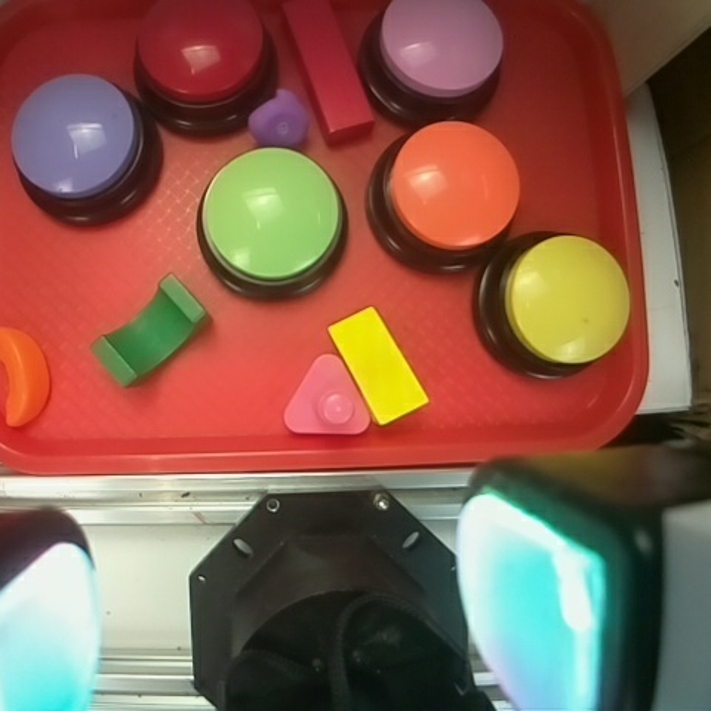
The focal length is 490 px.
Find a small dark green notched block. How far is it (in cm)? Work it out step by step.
Location: (132, 351)
Endpoints: (110, 371), (191, 295)
Apparent span = √((191 - 110)² + (371 - 295)²) = 111 px
Actual span ≈ 6.4 cm
Distance from the camera = focal length · actual span / apparent span = 490 · 6.4 / 111 = 28.3 cm
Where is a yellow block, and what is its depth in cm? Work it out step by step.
Location: (385, 378)
Endpoints: (354, 377), (400, 353)
Apparent span = √((400 - 354)² + (377 - 353)²) = 52 px
Actual span ≈ 3.1 cm
Distance from the camera = focal length · actual span / apparent span = 490 · 3.1 / 52 = 29.2 cm
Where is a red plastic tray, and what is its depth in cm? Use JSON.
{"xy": [36, 274], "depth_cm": 30.3}
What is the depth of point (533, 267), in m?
0.281
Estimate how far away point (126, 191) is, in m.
0.294
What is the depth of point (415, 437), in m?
0.301
